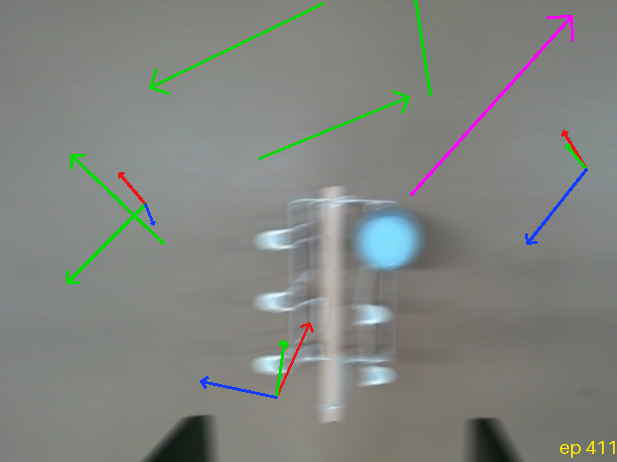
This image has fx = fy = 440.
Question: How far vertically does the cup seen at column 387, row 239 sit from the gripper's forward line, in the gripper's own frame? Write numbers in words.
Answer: Eight centimetres up

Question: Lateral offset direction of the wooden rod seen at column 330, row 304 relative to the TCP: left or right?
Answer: Left

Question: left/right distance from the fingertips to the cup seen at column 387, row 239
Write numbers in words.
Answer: Three centimetres to the right

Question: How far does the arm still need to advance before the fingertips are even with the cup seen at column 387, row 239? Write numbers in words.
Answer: Thirty centimetres

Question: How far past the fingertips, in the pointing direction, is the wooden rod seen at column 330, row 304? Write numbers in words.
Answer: Twenty-nine centimetres

